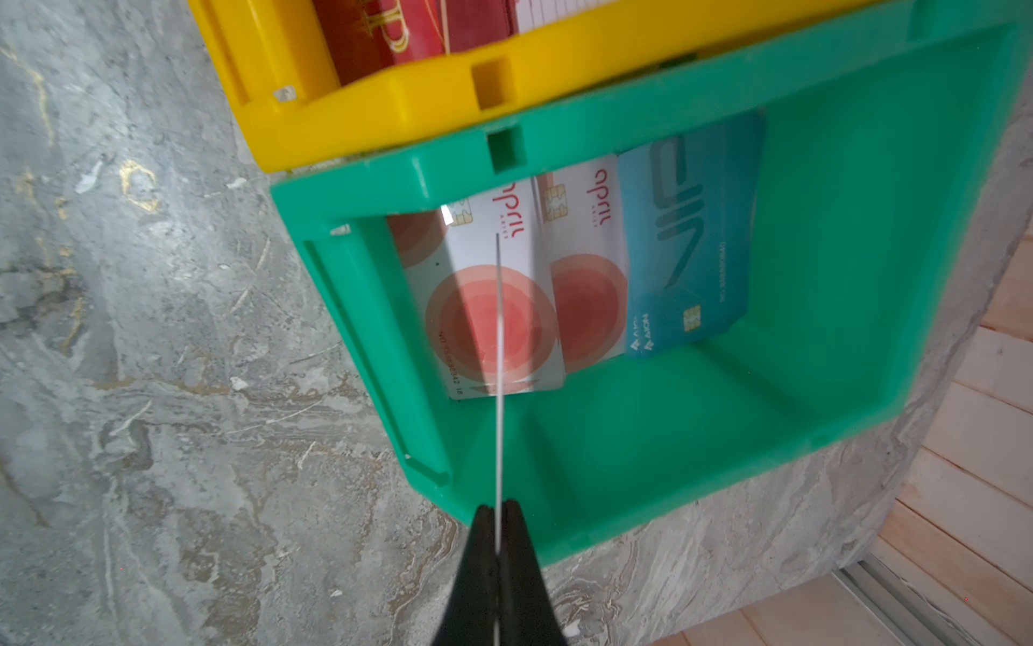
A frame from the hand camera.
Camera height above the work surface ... 6 in
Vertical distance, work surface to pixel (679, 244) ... 1 in
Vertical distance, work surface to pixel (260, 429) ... 0 in
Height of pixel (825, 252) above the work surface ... 2 in
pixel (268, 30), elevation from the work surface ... 2 in
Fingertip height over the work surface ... 3 in
